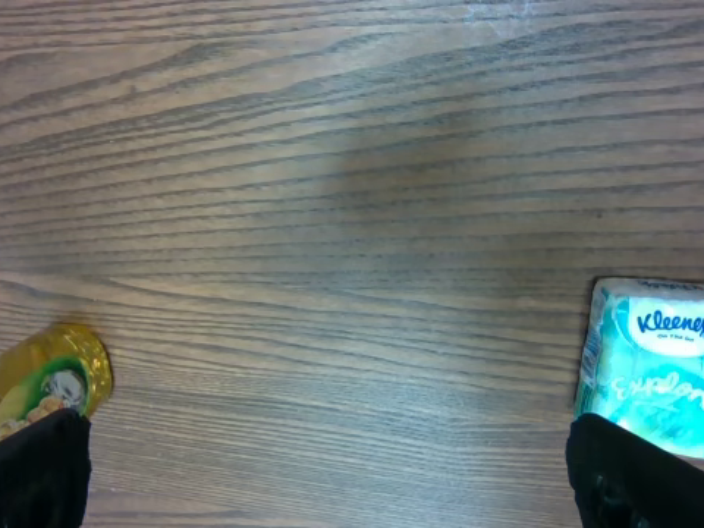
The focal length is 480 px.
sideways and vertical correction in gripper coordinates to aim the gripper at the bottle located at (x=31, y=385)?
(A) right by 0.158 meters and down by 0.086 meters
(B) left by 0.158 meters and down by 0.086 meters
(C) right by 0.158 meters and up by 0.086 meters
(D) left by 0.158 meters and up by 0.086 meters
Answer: B
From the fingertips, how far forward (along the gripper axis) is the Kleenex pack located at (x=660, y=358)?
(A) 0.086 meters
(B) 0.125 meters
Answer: A
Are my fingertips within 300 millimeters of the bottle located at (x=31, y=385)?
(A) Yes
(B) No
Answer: A
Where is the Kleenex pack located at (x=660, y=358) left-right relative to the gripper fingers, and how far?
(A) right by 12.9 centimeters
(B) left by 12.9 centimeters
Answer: A
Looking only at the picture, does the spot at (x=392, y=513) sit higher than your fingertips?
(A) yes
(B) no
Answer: B
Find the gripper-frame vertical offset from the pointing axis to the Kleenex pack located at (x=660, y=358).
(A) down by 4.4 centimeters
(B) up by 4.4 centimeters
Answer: A
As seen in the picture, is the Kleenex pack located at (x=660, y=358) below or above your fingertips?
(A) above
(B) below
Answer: A
